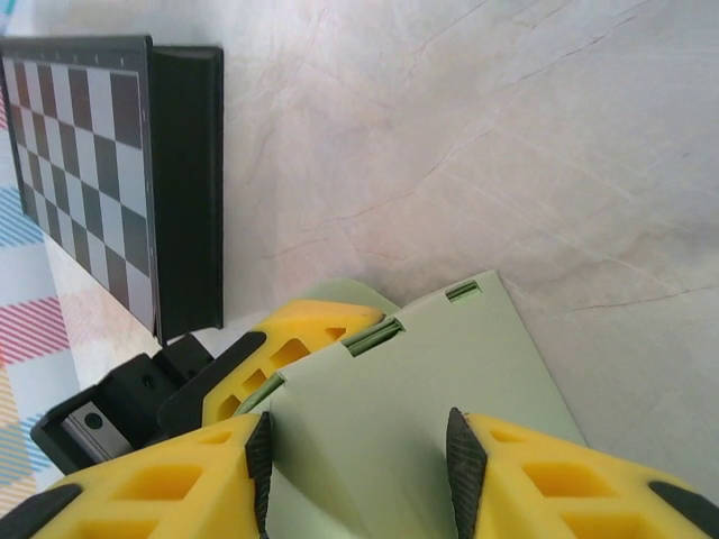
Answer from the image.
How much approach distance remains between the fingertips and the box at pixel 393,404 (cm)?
about 0.9 cm
